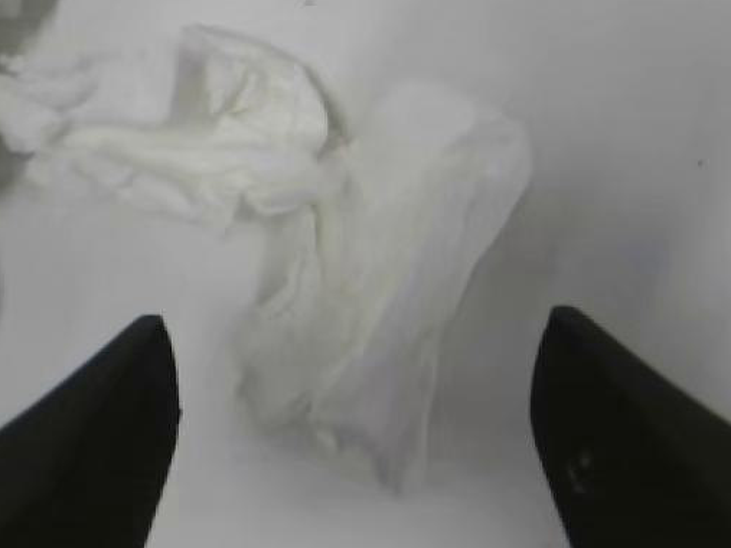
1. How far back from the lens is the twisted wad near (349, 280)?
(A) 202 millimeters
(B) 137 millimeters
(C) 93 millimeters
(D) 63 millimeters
(B)
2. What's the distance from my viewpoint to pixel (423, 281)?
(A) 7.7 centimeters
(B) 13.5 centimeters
(B)
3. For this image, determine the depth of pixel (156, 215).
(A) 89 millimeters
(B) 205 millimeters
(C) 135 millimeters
(C)
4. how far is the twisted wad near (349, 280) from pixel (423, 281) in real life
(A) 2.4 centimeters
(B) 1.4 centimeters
(B)
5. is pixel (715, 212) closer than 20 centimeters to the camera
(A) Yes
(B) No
(A)
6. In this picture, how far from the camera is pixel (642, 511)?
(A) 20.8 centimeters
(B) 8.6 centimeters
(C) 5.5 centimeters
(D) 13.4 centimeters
(B)
